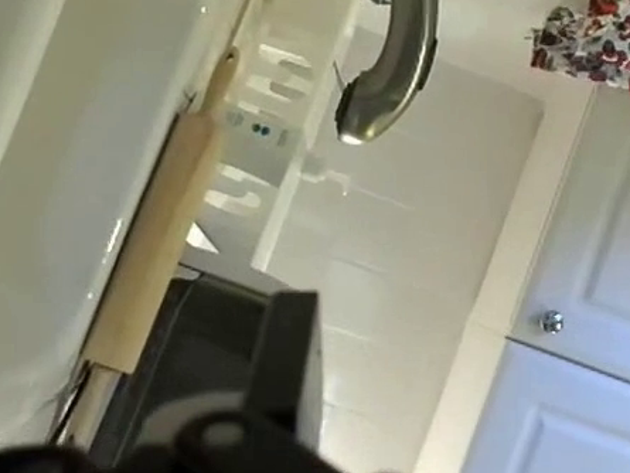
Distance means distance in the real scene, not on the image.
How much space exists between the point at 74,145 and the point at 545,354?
0.687 m

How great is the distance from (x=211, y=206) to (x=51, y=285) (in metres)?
0.266

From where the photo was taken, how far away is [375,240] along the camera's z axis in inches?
63.55

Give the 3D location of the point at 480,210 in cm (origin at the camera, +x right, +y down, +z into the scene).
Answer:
(26.2, -4.1, 161.7)

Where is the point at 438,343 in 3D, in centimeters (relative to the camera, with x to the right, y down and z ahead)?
(19.5, 16.7, 162.4)

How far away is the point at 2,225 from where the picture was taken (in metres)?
0.937

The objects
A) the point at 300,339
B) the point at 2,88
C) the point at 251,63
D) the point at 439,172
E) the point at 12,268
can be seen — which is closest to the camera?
the point at 300,339

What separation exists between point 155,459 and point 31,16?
54.3 cm

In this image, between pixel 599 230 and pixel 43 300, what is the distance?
2.405 feet

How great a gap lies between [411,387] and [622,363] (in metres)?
0.379

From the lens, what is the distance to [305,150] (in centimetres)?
114.9

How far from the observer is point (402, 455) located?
1.634 metres

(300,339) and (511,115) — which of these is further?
(511,115)

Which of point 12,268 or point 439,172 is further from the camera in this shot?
point 439,172

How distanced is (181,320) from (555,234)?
502 mm

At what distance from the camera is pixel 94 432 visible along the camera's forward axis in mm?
1052

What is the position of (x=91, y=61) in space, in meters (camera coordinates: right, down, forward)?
(-0.205, -0.163, 0.979)

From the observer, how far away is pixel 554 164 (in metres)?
1.421

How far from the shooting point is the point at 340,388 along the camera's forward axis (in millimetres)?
1626

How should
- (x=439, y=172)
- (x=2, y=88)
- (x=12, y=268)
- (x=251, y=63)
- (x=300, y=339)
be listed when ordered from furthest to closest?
(x=439, y=172) > (x=251, y=63) > (x=12, y=268) > (x=2, y=88) > (x=300, y=339)

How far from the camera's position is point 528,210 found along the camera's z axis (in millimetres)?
1477

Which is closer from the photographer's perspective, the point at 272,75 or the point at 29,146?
the point at 29,146

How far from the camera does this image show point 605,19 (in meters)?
0.877
